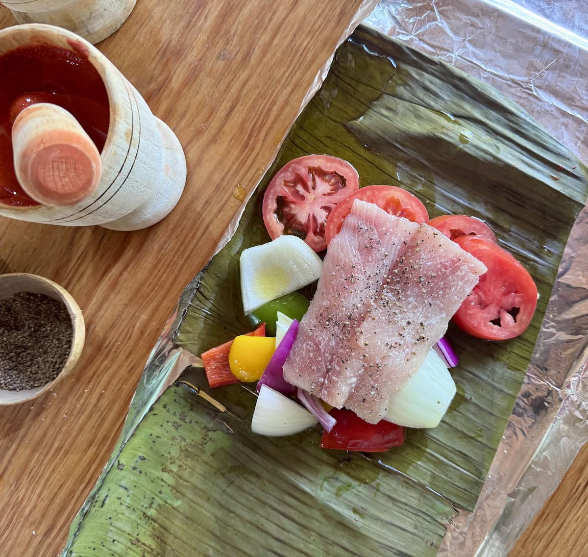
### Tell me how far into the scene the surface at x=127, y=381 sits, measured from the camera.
It's 44.9 cm away.

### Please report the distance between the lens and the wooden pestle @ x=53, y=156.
Close to 31.6 cm.

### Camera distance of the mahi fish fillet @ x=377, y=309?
It's roughly 39.8 cm from the lens.

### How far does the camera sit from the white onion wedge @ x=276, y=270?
It's 42.9 cm away.

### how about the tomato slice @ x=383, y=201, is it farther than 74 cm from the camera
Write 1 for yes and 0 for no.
0

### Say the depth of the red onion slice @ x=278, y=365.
I'd say 41.7 cm.

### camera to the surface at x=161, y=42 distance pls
46.3 cm or so.

